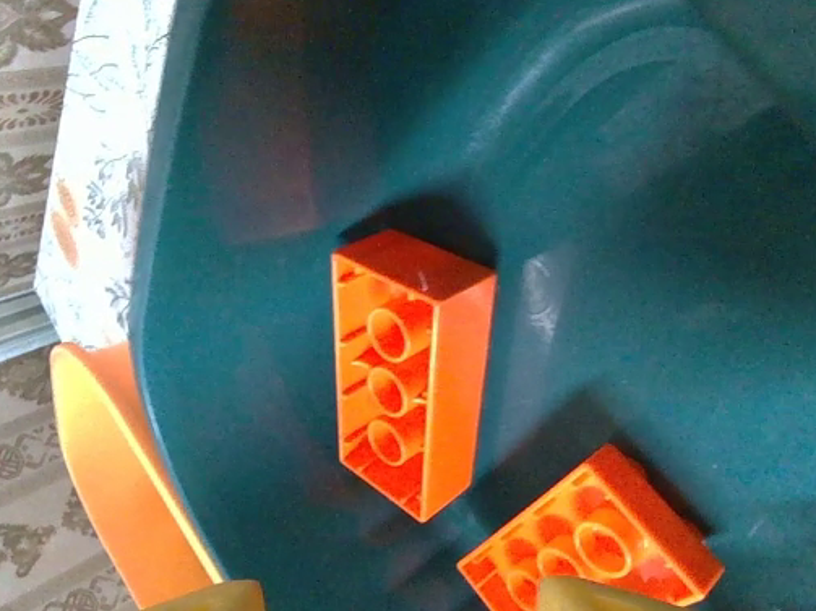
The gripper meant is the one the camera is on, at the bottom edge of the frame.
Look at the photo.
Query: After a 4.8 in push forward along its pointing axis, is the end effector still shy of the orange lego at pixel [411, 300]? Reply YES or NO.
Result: NO.
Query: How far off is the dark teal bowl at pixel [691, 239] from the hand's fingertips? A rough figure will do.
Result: Approx. 3 in.
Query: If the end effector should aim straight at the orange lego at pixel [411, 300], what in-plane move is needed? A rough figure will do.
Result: 0 in right; 1 in up.
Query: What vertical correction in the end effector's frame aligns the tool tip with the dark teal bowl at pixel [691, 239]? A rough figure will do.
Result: 2 in up.
